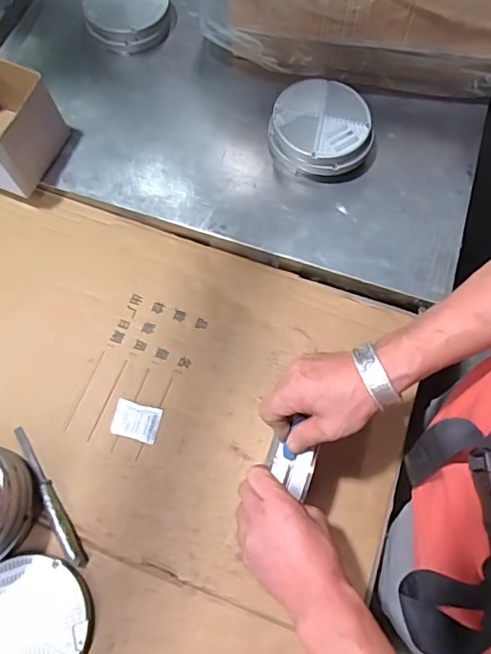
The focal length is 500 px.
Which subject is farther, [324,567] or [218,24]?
[218,24]

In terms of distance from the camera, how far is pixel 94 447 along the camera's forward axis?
62.2 centimetres

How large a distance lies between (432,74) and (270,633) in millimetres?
771

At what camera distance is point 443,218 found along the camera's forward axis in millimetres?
692

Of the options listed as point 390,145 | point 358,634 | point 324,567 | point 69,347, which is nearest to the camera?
point 358,634

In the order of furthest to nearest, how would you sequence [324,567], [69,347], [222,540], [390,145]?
[390,145] > [69,347] > [222,540] > [324,567]

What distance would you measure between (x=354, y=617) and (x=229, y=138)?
62.2cm

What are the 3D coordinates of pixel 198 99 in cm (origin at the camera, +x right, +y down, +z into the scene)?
(-7.4, -35.7, 75.7)

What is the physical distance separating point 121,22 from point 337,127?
1.238 feet

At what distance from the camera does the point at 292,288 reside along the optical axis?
2.266 feet

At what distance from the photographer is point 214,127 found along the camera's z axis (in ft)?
2.454

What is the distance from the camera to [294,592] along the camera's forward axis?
0.432 meters

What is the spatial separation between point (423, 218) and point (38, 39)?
2.168 ft

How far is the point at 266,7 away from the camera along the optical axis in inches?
25.26

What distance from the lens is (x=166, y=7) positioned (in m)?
0.753

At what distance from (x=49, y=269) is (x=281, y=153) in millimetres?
365

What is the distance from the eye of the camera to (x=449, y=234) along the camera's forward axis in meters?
0.686

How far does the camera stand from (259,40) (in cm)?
69.8

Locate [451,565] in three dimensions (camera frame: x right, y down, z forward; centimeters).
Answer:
(17.3, 19.8, 43.3)

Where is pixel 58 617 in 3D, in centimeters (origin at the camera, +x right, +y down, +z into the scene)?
(-19.7, 30.4, 55.6)

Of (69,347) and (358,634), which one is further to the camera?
(69,347)

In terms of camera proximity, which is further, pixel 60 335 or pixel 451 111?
pixel 451 111

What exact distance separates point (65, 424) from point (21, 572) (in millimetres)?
160
